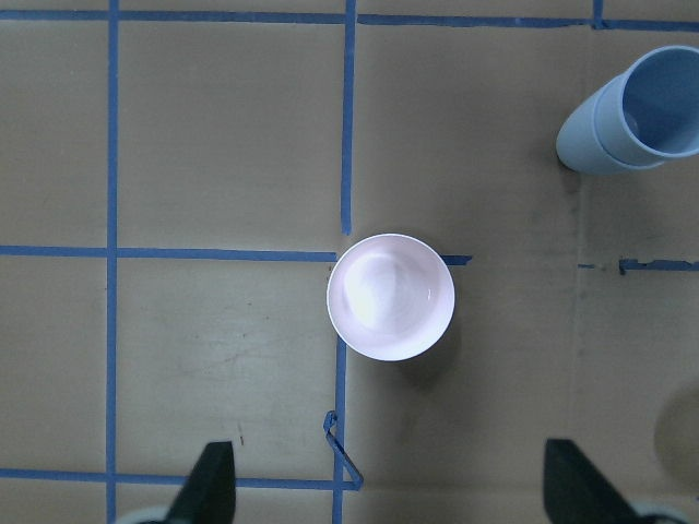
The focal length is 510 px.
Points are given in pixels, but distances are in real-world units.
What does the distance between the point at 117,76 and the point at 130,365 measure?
0.973 feet

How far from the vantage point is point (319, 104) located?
0.510 metres

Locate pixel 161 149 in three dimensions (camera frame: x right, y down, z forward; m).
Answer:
(-0.197, -0.115, 0.515)

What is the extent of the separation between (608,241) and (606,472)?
0.239 m

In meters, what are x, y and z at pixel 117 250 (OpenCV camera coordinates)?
(-0.244, -0.011, 0.521)

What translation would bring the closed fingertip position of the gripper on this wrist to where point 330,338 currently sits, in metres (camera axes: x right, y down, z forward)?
(-0.037, 0.022, 0.362)

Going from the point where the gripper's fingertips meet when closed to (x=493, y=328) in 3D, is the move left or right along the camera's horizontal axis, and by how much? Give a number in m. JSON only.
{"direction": "right", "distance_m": 0.130}

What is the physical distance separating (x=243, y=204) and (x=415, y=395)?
26.5cm

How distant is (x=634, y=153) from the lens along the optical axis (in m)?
0.373

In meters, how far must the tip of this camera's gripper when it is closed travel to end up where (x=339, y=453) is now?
0.393

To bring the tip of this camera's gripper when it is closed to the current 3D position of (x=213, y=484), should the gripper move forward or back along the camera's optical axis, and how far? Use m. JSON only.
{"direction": "back", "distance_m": 0.037}

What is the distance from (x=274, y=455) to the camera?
52.9 cm

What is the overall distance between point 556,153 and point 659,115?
0.329ft

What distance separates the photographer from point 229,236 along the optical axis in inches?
20.41

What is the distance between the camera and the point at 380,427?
1.724 ft

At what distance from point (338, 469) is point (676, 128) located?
0.445 metres

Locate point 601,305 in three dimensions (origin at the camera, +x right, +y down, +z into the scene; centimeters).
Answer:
(25.1, 4.5, 51.4)

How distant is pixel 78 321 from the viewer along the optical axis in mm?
525

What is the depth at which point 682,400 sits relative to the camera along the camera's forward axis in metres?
0.517

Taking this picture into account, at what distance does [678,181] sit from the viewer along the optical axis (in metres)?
0.507

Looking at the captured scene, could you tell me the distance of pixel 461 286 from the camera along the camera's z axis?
516 millimetres

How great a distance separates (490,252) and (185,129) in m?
0.335
